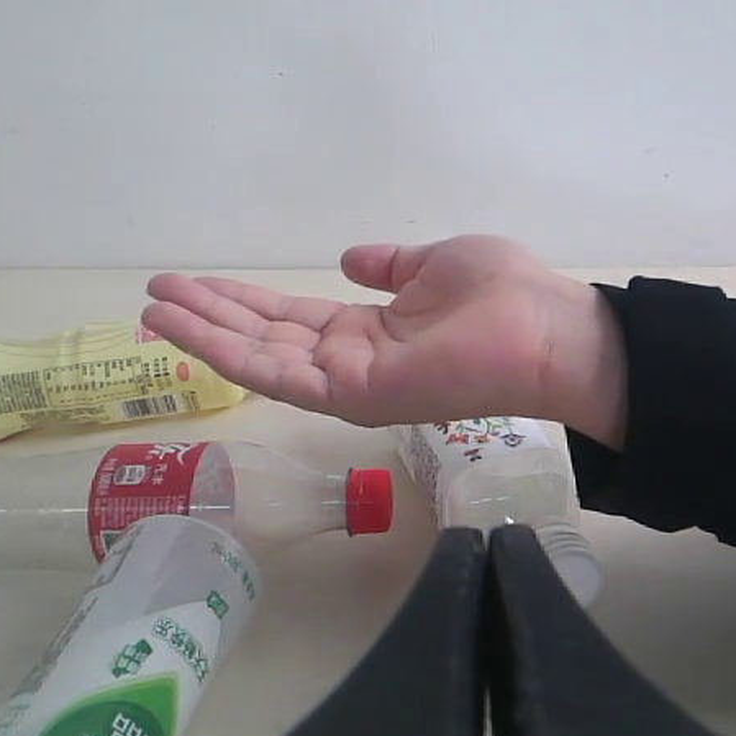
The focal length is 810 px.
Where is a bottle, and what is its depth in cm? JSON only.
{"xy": [109, 372], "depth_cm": 47.2}
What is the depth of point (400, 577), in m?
0.390
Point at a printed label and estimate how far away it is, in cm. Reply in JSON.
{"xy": [145, 479], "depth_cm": 34.9}
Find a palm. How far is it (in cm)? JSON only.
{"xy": [451, 351], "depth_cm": 25.2}
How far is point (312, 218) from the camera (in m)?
0.678
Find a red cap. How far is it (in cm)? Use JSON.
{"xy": [368, 495], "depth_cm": 36.1}
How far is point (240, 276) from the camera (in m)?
0.697
